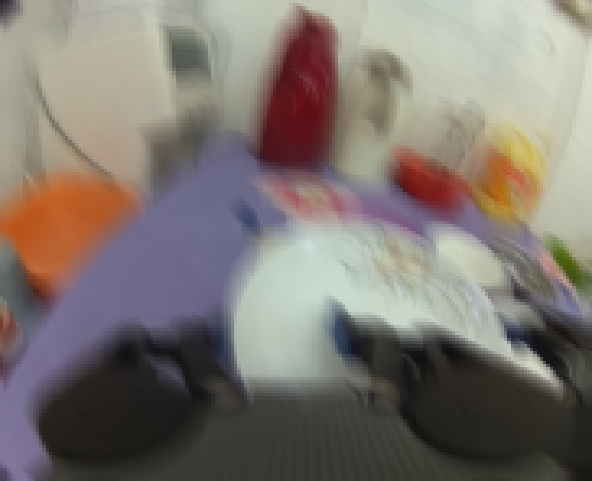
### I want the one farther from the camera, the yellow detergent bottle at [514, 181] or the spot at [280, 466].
the yellow detergent bottle at [514, 181]

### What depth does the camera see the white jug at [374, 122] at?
16.8 inches

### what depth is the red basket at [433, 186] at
18.7 inches

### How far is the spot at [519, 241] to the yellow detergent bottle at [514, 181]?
5.7 inches

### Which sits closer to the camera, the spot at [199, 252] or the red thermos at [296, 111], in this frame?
the spot at [199, 252]

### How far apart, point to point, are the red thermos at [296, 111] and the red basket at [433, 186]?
11.3 inches

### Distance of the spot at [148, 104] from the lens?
14.9 inches

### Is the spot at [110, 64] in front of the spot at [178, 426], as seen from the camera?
no

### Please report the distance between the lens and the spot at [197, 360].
3.0 inches

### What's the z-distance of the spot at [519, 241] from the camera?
20.6 inches

